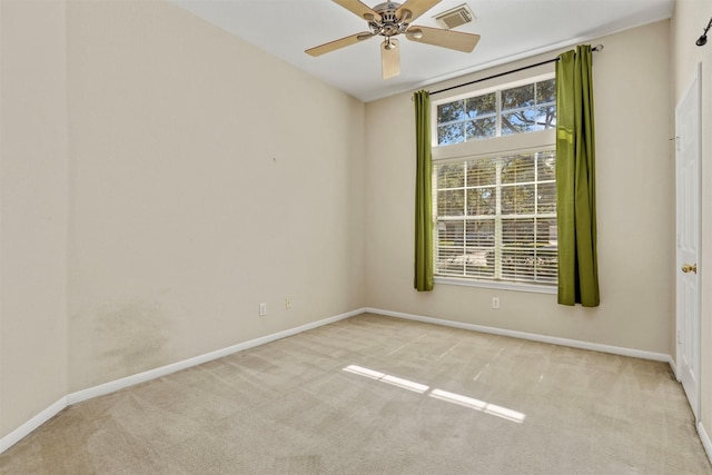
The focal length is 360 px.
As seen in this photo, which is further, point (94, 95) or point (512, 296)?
point (512, 296)

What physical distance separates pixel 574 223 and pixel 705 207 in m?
1.53

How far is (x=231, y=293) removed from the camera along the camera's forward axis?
11.6ft

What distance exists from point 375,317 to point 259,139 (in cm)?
277

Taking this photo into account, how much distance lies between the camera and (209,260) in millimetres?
3354

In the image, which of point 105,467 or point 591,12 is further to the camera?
point 591,12

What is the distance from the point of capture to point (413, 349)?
361 cm

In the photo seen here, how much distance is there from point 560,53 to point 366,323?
3.73 m

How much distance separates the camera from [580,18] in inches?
127

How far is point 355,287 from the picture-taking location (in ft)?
17.0

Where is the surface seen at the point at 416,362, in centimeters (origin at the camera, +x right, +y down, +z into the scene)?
(55, 114, 328)

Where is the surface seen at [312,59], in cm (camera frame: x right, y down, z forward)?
(-49, -199, 402)

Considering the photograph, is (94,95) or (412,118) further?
(412,118)

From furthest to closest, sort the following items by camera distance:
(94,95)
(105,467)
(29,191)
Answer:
(94,95)
(29,191)
(105,467)

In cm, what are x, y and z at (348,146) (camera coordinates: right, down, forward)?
(-10, -128, 505)

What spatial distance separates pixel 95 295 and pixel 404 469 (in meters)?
2.41

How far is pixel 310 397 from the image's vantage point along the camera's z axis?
2.57 meters

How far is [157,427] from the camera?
2170 millimetres

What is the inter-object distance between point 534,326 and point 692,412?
1.62m

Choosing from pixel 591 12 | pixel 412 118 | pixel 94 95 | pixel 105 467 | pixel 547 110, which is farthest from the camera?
pixel 412 118

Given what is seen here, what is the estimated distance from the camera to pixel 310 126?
4.44m

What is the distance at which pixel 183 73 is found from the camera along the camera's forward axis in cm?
315

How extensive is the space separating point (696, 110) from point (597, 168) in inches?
53.9
